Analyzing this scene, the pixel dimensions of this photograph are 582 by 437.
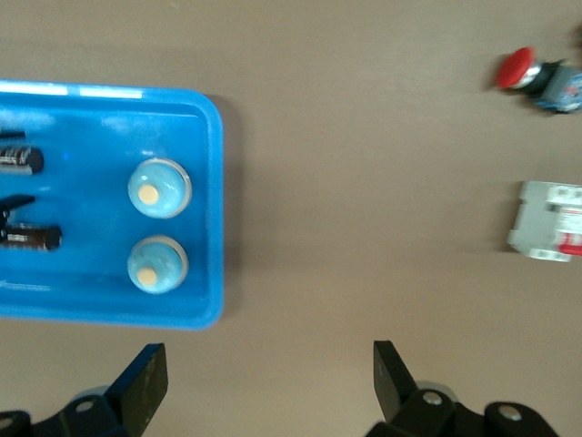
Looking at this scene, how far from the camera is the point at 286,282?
419 millimetres

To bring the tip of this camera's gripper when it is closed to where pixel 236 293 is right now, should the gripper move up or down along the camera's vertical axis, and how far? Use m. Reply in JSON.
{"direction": "down", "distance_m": 0.029}

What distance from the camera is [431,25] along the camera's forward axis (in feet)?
1.117

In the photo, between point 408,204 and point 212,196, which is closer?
point 212,196

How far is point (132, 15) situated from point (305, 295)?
35.0 centimetres

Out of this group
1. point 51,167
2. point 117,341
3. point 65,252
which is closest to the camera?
point 51,167

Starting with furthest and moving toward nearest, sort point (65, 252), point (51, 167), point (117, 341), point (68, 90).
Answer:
1. point (117, 341)
2. point (65, 252)
3. point (51, 167)
4. point (68, 90)

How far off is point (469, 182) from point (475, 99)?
0.086 m

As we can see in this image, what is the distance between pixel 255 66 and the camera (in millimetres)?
356

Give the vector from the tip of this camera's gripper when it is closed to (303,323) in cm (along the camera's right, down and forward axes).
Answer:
(2.3, 6.8, 26.9)

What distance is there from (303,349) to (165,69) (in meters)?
0.358

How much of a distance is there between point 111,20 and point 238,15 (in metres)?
0.128

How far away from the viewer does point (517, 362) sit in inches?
17.23

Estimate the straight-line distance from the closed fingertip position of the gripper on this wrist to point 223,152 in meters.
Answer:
0.235

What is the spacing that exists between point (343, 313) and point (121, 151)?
1.030 feet

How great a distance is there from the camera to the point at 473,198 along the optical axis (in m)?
0.384

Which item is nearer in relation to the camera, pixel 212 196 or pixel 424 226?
pixel 212 196

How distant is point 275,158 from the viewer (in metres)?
0.380

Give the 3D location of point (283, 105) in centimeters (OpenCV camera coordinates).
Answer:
(-1.0, -11.9, 36.5)

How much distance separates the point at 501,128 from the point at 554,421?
39.3 cm

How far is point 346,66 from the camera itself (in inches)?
13.90

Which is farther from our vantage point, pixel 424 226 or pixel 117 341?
pixel 117 341

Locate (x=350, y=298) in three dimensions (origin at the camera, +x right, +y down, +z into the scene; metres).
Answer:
(0.069, 0.094, 0.421)

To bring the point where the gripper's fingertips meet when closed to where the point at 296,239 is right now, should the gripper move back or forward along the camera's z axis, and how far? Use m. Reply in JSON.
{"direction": "forward", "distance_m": 0.240}

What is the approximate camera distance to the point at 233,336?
17.37 inches

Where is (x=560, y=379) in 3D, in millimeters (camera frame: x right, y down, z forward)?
(339, 202, 442)

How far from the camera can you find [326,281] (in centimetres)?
41.6
